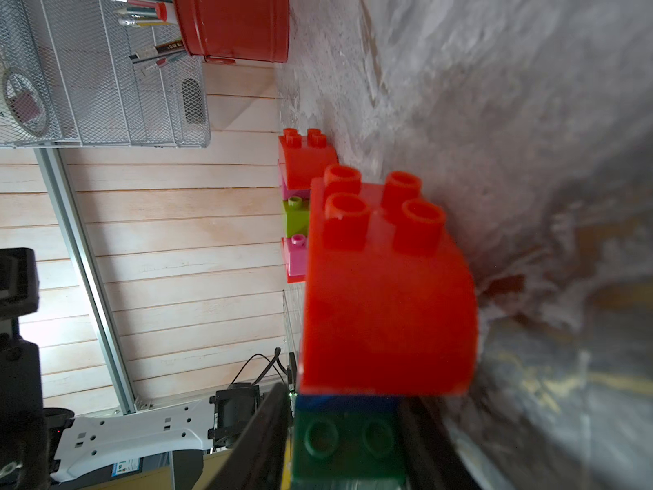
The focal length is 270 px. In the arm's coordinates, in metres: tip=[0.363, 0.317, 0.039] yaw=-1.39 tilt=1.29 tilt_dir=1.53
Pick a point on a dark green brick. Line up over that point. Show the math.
Dark green brick: at (349, 442)
Where the gripper would land: (409, 382)
Error right in the picture ≈ 0.023 m, ignoring height (the point only appears left of the landing spot because of the viewpoint)
Error up in the picture ≈ 0.008 m, ignoring height (the point only appears below the landing spot because of the viewpoint)
Picture right, in the arm's axes = (cos(yaw), sin(yaw)) = (cos(-1.39), sin(-1.39)) = (0.180, -0.984)
Picture up, in the arm's axes = (-sin(yaw), cos(yaw)) = (0.984, 0.180)
Move = error right × picture right + error up × picture up = 0.023 × (0.180, -0.984) + 0.008 × (0.984, 0.180) = (0.012, -0.021) m
Goal = tip + move = (0.363, 0.317) + (0.012, -0.021) = (0.375, 0.296) m
Distance to move = √(0.012² + (-0.021)²) = 0.024 m
Lined up before the move (within 0.02 m)? 0.024 ≥ 0.02, so no
